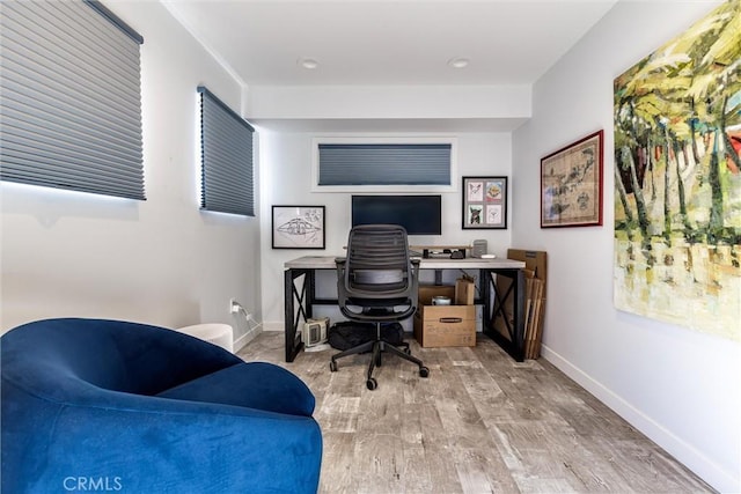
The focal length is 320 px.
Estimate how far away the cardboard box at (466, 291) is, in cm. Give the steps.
Edge pixels: (464, 277), (464, 305)
Actual span ≈ 27.5 cm
Span in pixels = 305 - 277 = 28 px
Depth = focal length · actual span / span in pixels = 320 · 27.5 / 28 = 314.3 cm
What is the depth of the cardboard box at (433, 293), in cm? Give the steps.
Edge pixels: (418, 294), (454, 294)
Actual span ≈ 38.0 cm
Span in pixels = 454 - 418 = 36 px
Depth = focal length · actual span / span in pixels = 320 · 38.0 / 36 = 337.8 cm
